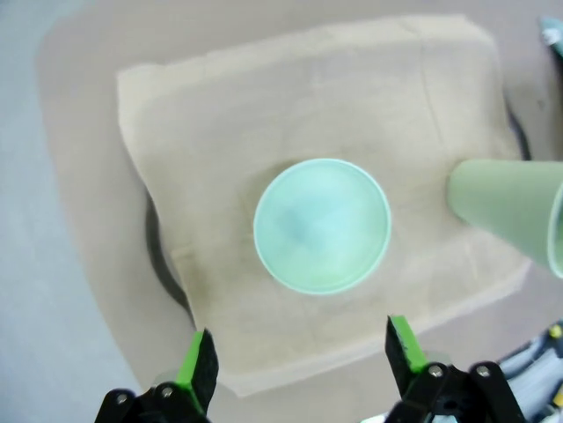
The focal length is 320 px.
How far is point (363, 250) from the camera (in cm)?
27.7
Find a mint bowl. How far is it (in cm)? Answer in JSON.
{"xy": [323, 225], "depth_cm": 29.6}
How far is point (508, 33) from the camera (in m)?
0.289
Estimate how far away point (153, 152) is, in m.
0.276
